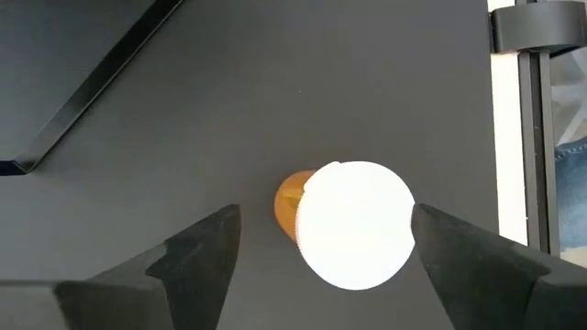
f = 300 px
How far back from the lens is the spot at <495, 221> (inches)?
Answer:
about 7.2 in
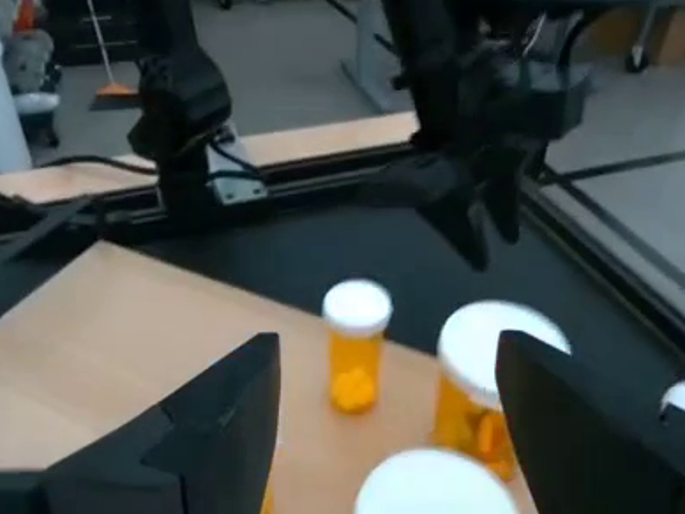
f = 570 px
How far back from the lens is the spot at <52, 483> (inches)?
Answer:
about 1.4 in
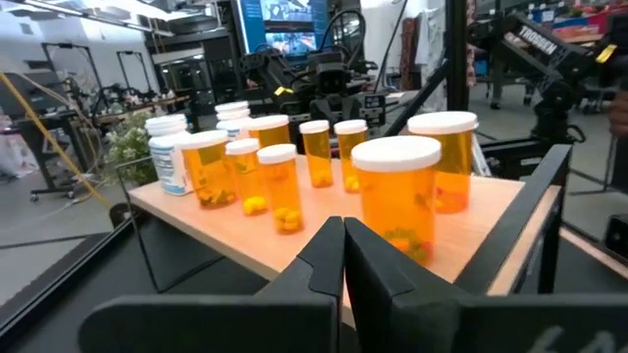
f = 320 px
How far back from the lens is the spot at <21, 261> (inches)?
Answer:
about 95.5 in
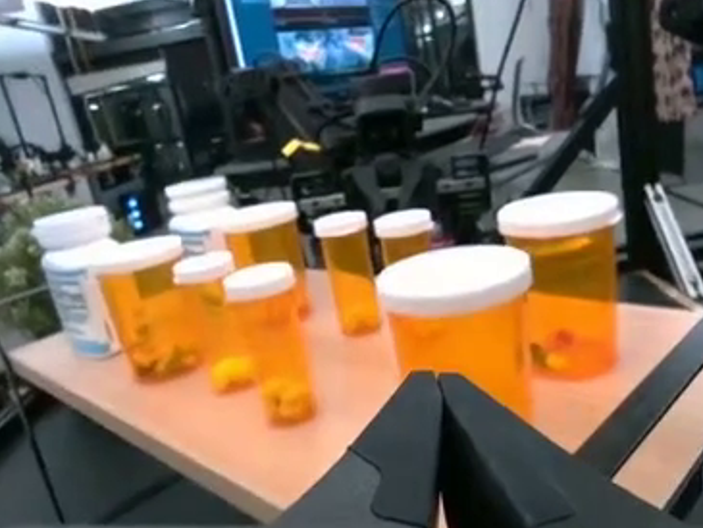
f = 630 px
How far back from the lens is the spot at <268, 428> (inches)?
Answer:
about 9.8 in
